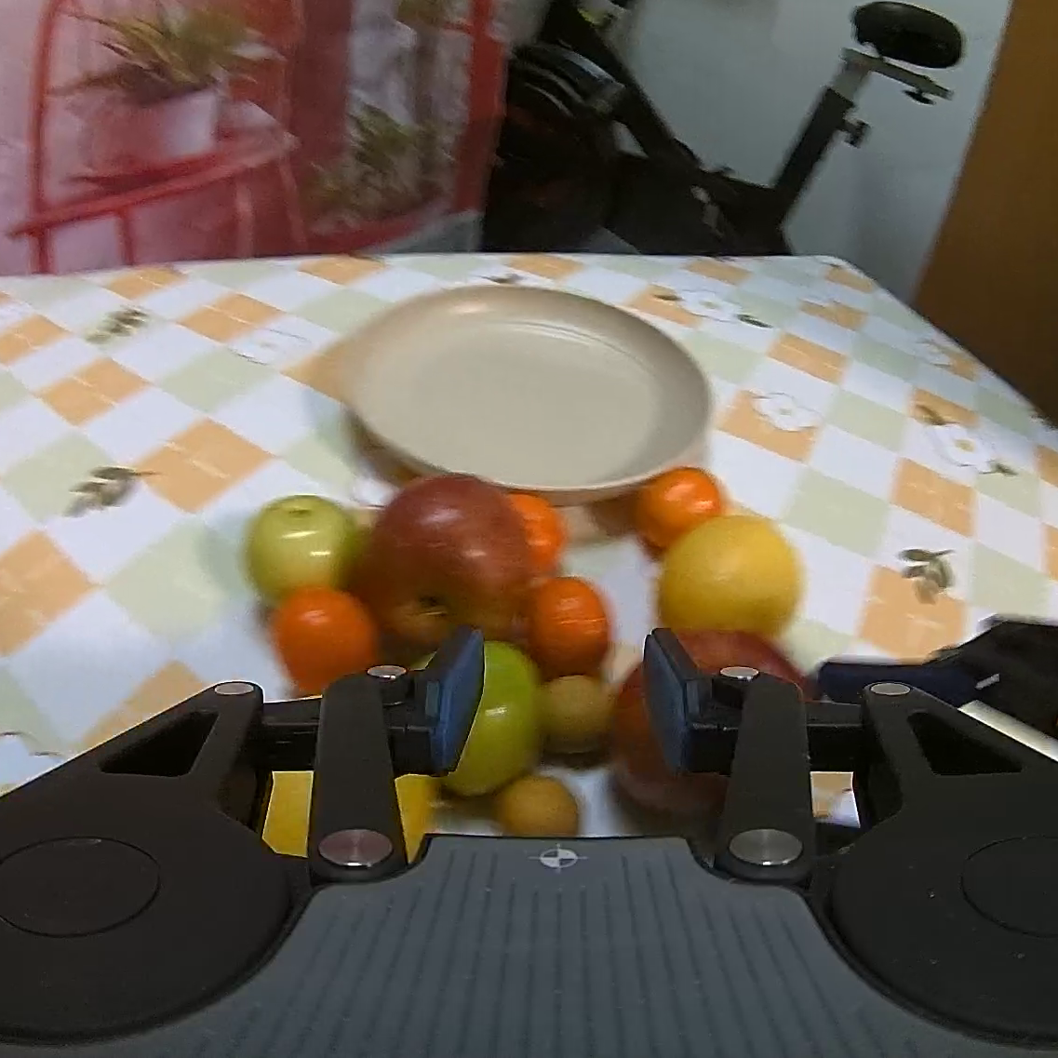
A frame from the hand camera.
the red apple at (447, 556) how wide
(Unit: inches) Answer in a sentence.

A grasp on the red apple at (447, 556) requires a jaw opening of about 2.2 inches.

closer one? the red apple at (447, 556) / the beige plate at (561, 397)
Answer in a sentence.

Comparing how far the red apple at (447, 556) and the beige plate at (561, 397) are from the camera, the nearer is the red apple.

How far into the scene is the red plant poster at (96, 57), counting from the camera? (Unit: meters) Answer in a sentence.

The camera is separated from the red plant poster at (96, 57) by 0.570 meters.

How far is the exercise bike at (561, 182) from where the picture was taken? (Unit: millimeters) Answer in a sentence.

From the viewpoint of this photo, the exercise bike at (561, 182) is 1388 millimeters away.

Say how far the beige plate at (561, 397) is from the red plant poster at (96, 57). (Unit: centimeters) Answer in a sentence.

Between the beige plate at (561, 397) and the red plant poster at (96, 57), the distance is 73.2 centimeters.

